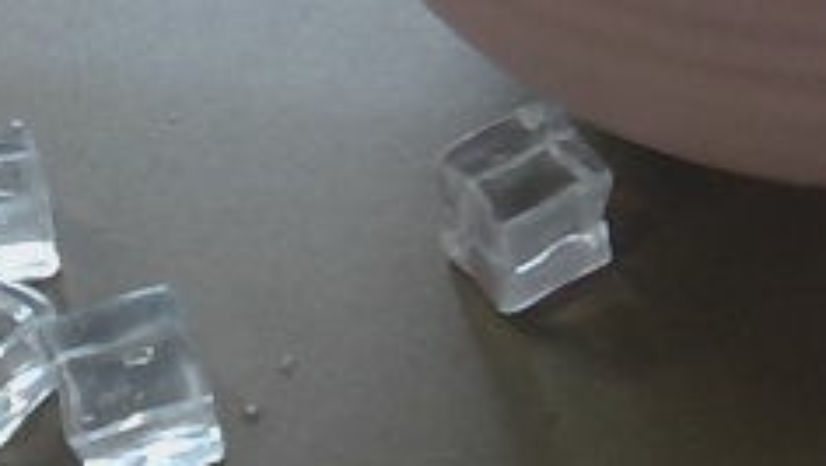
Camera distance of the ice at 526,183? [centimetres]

Looking through the camera, the ice at 526,183 is about 24.7 centimetres away.

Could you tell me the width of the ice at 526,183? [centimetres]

Edge to edge, the ice at 526,183 spans 2.9 centimetres.

